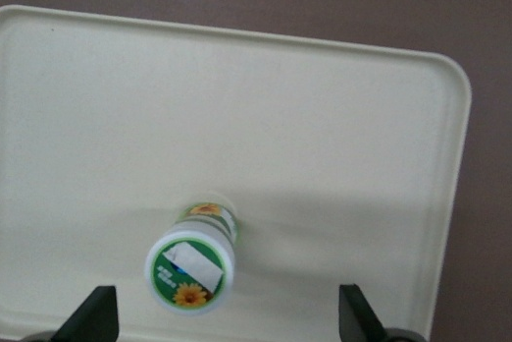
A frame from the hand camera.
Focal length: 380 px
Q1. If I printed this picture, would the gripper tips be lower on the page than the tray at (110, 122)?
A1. Yes.

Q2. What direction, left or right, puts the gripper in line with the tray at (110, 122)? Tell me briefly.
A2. Easy: left.

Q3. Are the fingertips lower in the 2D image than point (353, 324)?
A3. No.

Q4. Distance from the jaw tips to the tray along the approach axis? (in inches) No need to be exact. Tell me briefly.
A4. 6 inches along the approach axis.

